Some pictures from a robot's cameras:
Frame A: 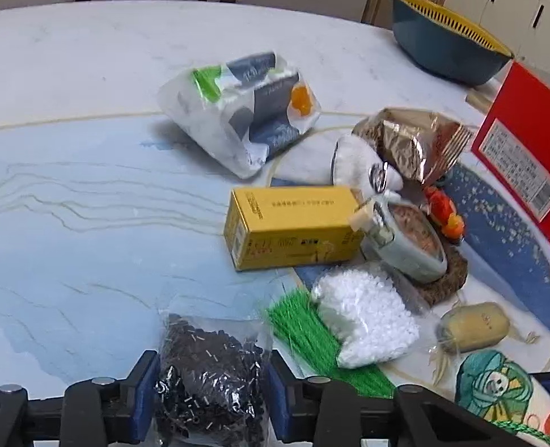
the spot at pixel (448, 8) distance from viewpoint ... 235 cm
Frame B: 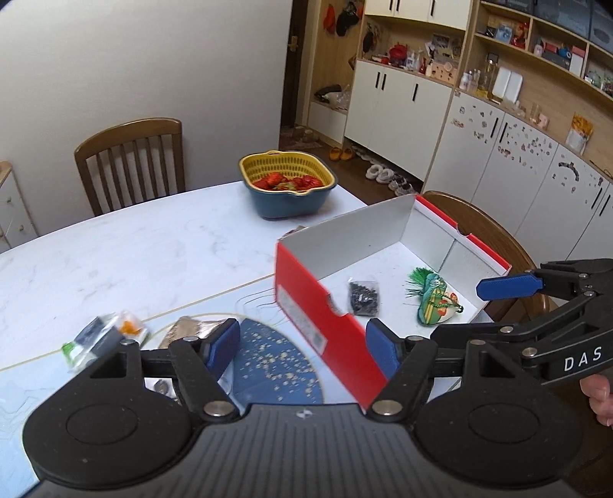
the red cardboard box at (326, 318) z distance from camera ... 30 cm
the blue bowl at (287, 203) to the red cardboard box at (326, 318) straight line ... 26 cm
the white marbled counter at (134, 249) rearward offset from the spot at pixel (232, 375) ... 13 cm
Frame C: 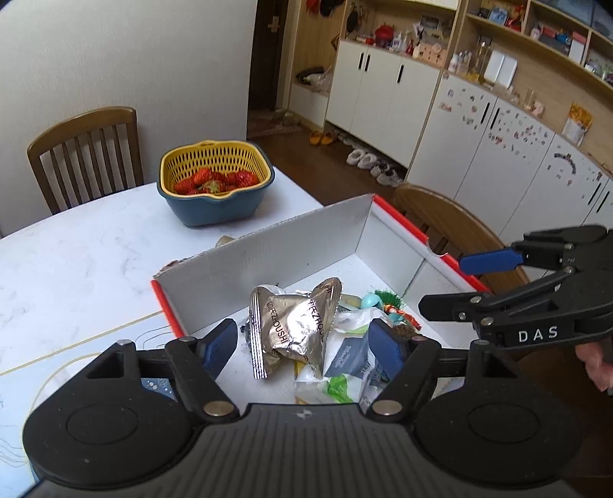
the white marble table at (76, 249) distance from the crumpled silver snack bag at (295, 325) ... 39 cm
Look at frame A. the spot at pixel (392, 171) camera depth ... 29 cm
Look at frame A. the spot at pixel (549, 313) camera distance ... 27 cm
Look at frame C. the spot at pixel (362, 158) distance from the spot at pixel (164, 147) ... 163 cm
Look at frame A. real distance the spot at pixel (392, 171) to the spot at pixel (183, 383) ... 21 cm
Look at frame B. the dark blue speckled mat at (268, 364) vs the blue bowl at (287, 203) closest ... The dark blue speckled mat
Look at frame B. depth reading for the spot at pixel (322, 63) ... 263 cm
